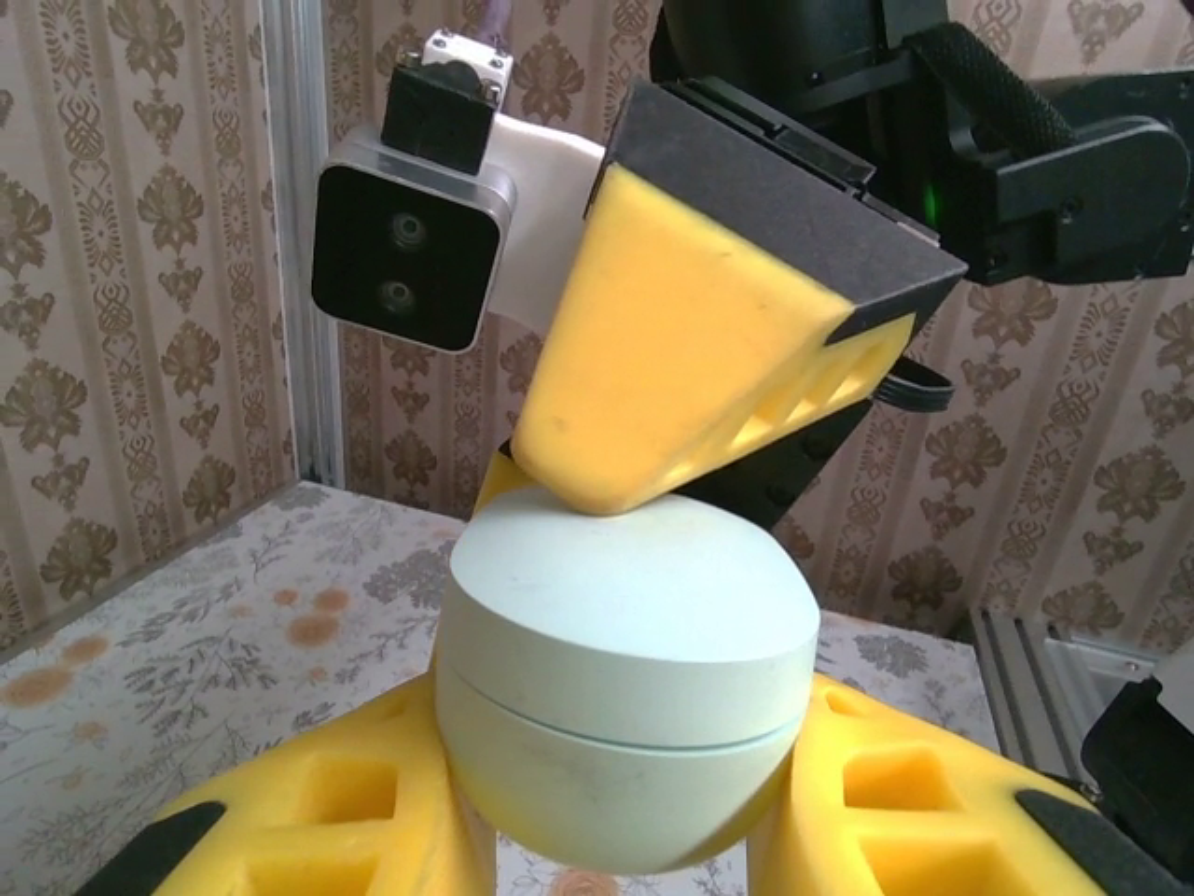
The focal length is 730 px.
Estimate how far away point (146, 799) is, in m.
0.431
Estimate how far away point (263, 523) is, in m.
0.723
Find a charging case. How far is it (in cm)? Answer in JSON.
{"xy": [624, 658], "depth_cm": 5.9}
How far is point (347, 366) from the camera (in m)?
0.825
